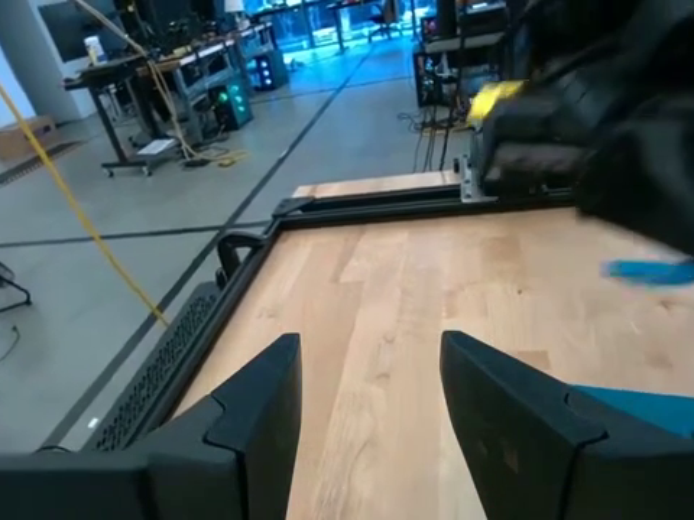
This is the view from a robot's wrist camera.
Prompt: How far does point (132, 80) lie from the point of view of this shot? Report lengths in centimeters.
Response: I'd say 412.8 cm.

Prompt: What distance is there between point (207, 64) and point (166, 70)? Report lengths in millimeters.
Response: About 853 mm apart.

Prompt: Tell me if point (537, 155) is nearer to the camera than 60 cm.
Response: Yes.

